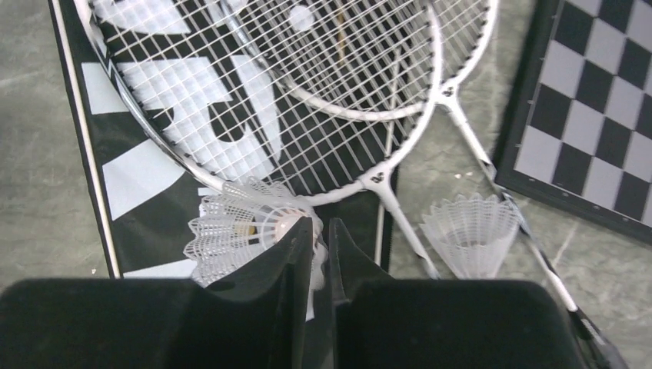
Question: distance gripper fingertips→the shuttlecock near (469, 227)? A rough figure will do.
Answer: ~15 cm

